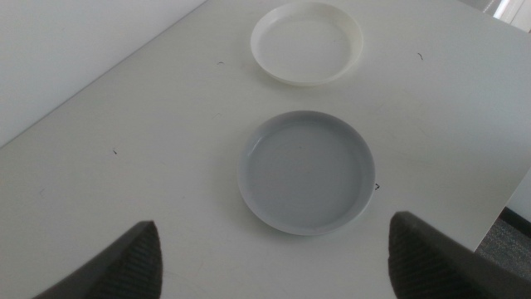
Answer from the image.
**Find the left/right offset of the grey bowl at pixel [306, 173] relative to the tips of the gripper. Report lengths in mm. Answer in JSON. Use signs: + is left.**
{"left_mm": -54}

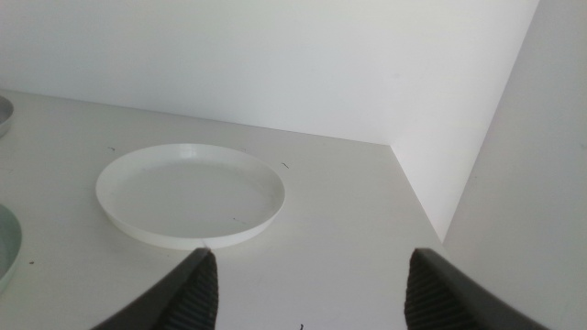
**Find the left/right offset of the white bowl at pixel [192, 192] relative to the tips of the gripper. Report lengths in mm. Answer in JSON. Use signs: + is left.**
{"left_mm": 118}

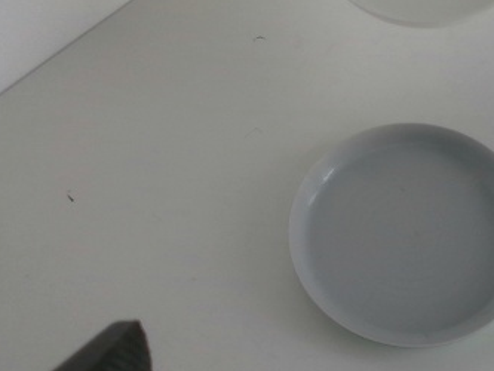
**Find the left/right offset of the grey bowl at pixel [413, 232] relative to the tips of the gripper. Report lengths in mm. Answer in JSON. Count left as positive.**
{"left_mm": -54}

